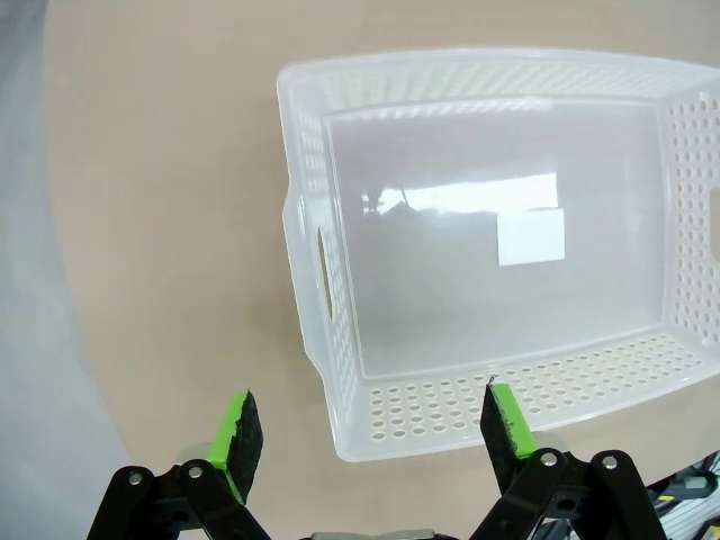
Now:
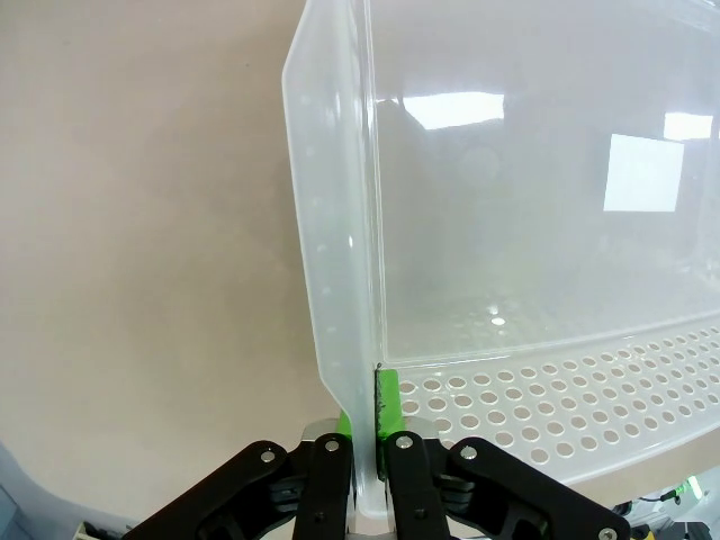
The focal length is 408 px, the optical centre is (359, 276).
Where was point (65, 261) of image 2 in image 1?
[374, 254]
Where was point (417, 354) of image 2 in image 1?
[628, 305]
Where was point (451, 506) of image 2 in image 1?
on the gripper
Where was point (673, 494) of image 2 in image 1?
out of view
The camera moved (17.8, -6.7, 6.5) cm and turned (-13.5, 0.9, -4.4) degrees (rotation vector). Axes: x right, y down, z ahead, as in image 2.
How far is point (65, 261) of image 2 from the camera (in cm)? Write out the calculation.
In image 1: (374, 254)
Lens distortion: too large to triangulate
Depth ≈ 19.2 cm
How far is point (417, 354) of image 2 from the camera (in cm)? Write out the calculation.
In image 1: (628, 305)
Lens distortion: too large to triangulate
Depth ≈ 21.1 cm
